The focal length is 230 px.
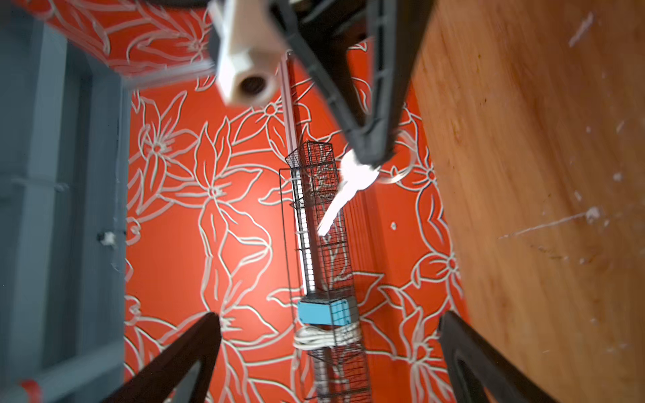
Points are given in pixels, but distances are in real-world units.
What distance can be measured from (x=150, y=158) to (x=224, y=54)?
78.9cm

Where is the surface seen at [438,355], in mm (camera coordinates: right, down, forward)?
(283, 386, 577)

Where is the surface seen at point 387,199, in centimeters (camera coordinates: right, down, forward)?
(17.3, 1.5, 65.7)

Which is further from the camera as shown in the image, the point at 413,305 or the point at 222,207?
the point at 222,207

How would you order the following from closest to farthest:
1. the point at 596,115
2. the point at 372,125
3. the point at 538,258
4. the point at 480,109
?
the point at 372,125
the point at 596,115
the point at 538,258
the point at 480,109

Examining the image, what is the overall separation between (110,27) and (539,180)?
1.006 metres

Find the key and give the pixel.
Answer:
(348, 182)

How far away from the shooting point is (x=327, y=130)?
0.705m

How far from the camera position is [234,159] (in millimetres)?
712

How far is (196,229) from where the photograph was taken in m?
0.680

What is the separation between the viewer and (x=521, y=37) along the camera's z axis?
0.292m

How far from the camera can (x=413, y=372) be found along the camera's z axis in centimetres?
57.8

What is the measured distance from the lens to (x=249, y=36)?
0.135 m

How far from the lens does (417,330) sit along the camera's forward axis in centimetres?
59.3

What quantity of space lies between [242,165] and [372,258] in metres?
0.473

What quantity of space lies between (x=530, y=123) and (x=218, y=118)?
0.785m

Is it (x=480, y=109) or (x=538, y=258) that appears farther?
(x=480, y=109)

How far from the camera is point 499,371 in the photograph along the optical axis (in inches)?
2.57
